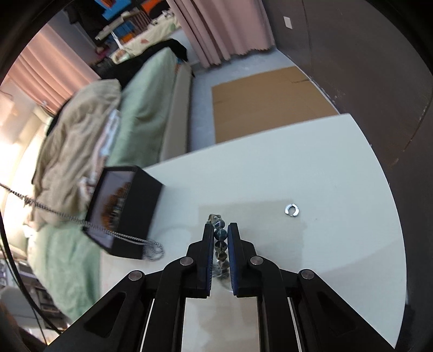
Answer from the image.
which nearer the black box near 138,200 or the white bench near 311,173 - The white bench
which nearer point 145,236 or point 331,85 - Point 145,236
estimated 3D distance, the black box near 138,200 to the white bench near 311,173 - 21.5 centimetres
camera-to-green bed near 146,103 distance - 51.4 centimetres
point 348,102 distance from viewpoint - 51.8 centimetres
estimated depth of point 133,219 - 19.3 centimetres
